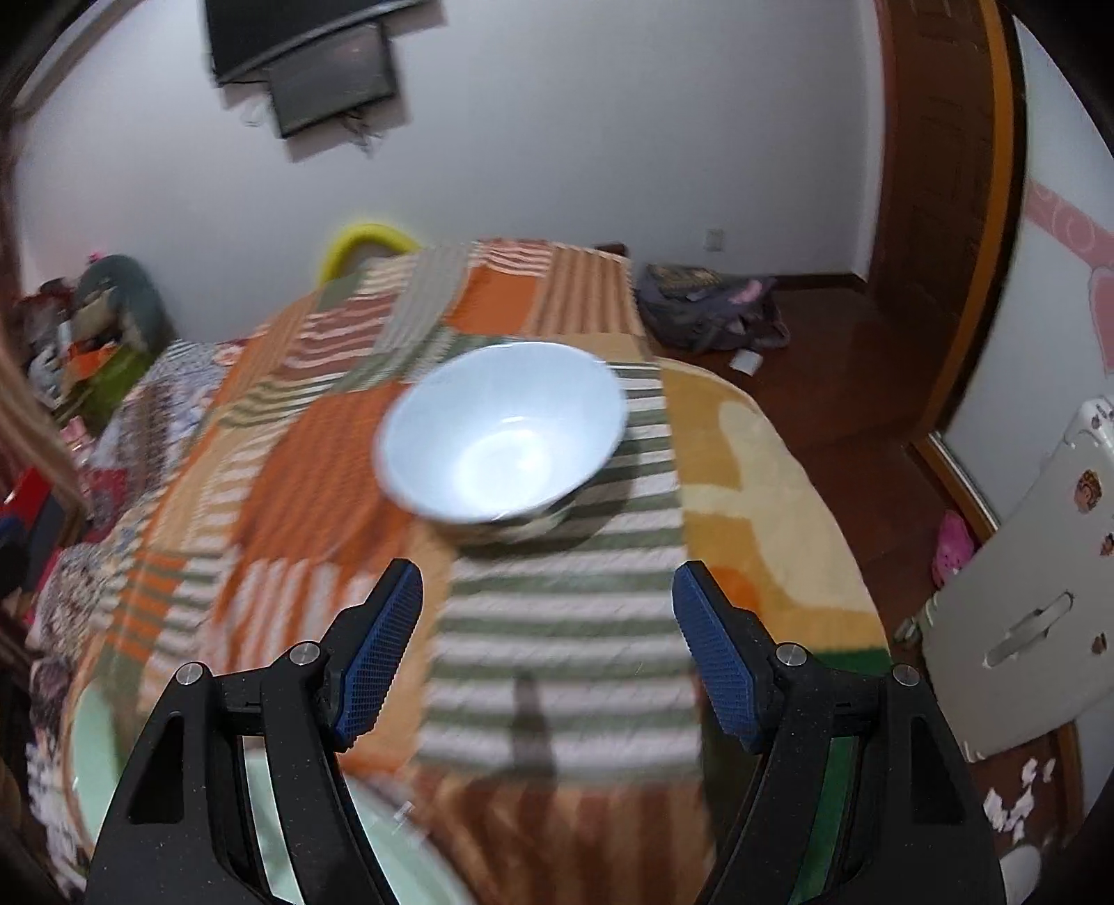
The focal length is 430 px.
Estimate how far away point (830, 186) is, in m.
1.238
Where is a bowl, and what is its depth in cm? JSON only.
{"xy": [502, 439], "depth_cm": 29.2}
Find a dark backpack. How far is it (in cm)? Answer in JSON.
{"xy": [711, 307], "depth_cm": 120.1}
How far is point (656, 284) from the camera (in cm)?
129.0
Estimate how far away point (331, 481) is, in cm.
28.8
